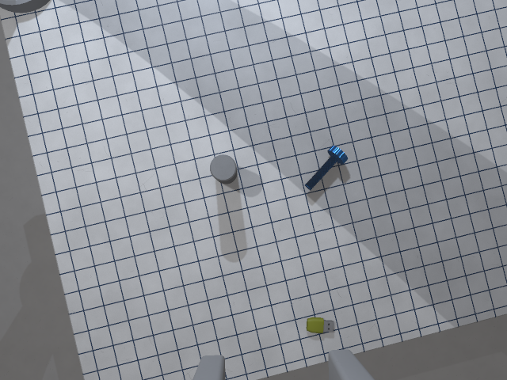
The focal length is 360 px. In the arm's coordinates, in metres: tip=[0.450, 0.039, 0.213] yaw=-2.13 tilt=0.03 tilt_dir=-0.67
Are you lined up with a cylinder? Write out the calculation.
Cylinder: pixel (223, 169)
Going straight down, the gripper lands at: (251, 250)
Gap right in the image: about -0.027 m
Gap up in the image: about 0.090 m
Image right, in the arm's axes = (cos(yaw), sin(yaw)) = (cos(-2.13), sin(-2.13)) = (-0.531, -0.848)
Image up, in the arm's axes = (-sin(yaw), cos(yaw)) = (0.848, -0.531)
Move = gap right * image right + gap up * image up = -0.027 * (-0.531, -0.848) + 0.090 * (0.848, -0.531) = (0.091, -0.025) m
Target = tip + move = (0.450, 0.039) + (0.091, -0.025) = (0.541, 0.014) m
Distance to move = sqrt(0.091^2 + (-0.025)^2) = 0.094 m
Lined up (within 0.02 m)? 0.094 >= 0.02, so no
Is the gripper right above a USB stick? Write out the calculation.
USB stick: pixel (319, 325)
Going straight down, the gripper lands at: (251, 250)
Gap right in the image: about 0.075 m
Gap up in the image: about -0.088 m
Image right, in the arm's axes = (cos(yaw), sin(yaw)) = (cos(-2.13), sin(-2.13)) = (-0.531, -0.848)
Image up, in the arm's axes = (-sin(yaw), cos(yaw)) = (0.848, -0.531)
Move = gap right * image right + gap up * image up = 0.075 * (-0.531, -0.848) + (-0.088) * (0.848, -0.531) = (-0.114, -0.017) m
Target = tip + move = (0.450, 0.039) + (-0.114, -0.017) = (0.336, 0.022) m
Distance to move = sqrt((-0.114)^2 + (-0.017)^2) = 0.115 m
Lined up (within 0.02 m)? 0.115 >= 0.02, so no
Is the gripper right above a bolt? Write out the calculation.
Bolt: pixel (327, 165)
Going straight down, the gripper lands at: (251, 250)
Gap right in the image: about 0.088 m
Gap up in the image: about 0.094 m
Image right, in the arm's axes = (cos(yaw), sin(yaw)) = (cos(-2.13), sin(-2.13)) = (-0.531, -0.848)
Image up, in the arm's axes = (-sin(yaw), cos(yaw)) = (0.848, -0.531)
Move = gap right * image right + gap up * image up = 0.088 * (-0.531, -0.848) + 0.094 * (0.848, -0.531) = (0.033, -0.125) m
Target = tip + move = (0.450, 0.039) + (0.033, -0.125) = (0.483, -0.086) m
Distance to move = sqrt(0.033^2 + (-0.125)^2) = 0.129 m
Lined up (within 0.02 m)? 0.129 >= 0.02, so no
